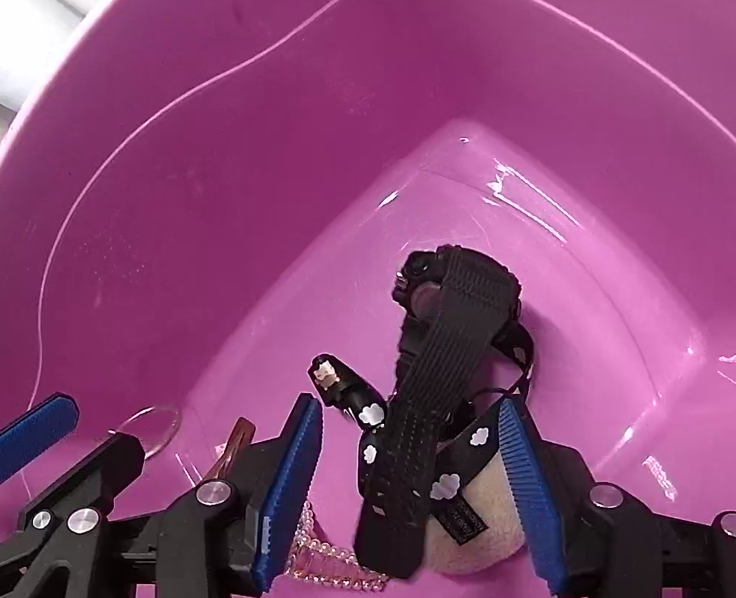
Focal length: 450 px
**From the camera, how far is pixel (714,51) in mm? Digits only.**
76

**From the camera, how far is pixel (258,405) in mm? Digits only.**
270

**From the camera, how far is pixel (489,29) in mm? Digits only.**
149

**From the camera, how far is pixel (152,128) in mm? Digits only.**
144

**From the camera, how far is pixel (193,130) in mm? Digits only.**
157

**From the camera, how far is pixel (155,452) in mm? Digits only.**
282

**Would you say pixel (189,456) sits under 200 millimetres away from the camera? Return a boolean.**
false

